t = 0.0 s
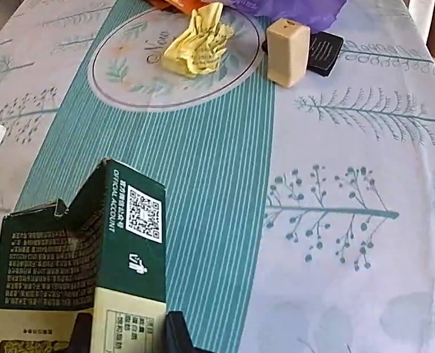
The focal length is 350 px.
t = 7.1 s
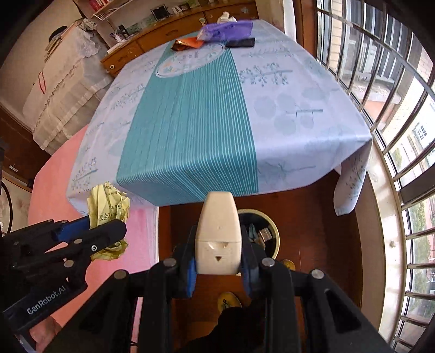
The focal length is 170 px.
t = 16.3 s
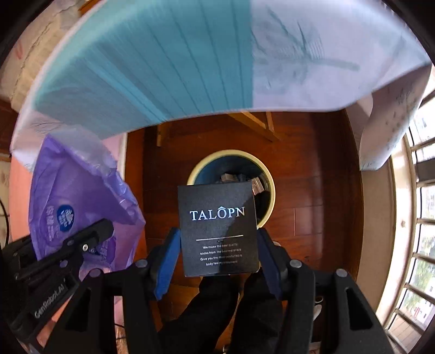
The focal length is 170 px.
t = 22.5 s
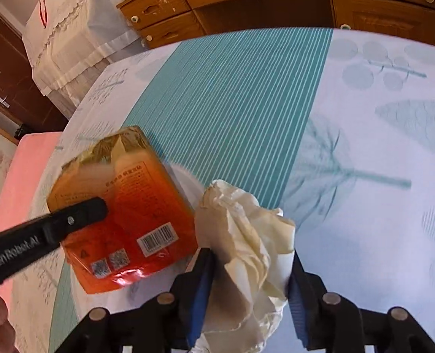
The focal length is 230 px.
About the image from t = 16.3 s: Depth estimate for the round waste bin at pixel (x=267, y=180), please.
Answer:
42.2 cm
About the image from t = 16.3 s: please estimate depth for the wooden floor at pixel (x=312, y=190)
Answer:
61.4 cm
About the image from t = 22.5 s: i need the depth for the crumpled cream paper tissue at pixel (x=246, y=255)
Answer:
8.9 cm
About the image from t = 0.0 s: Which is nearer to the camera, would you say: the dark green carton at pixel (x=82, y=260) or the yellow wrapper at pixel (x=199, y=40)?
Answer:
the dark green carton
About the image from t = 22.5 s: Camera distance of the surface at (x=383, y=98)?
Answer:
14.4 cm
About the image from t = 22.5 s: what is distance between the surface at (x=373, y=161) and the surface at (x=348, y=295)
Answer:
9.0 cm
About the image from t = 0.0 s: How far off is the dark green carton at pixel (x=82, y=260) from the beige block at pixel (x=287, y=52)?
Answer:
23.8 cm
